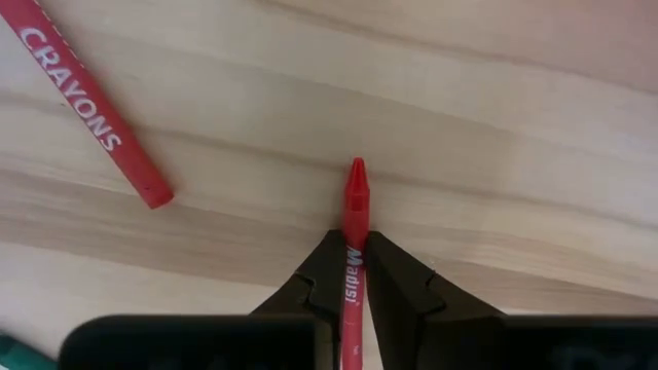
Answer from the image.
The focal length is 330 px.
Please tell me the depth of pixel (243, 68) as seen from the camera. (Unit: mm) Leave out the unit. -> 88
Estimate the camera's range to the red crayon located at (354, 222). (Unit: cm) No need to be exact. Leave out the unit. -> 10
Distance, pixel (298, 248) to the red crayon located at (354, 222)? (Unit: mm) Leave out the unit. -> 23
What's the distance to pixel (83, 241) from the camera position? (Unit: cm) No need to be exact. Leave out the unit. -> 11
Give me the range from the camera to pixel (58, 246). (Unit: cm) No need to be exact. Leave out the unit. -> 11
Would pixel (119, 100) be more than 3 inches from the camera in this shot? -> yep
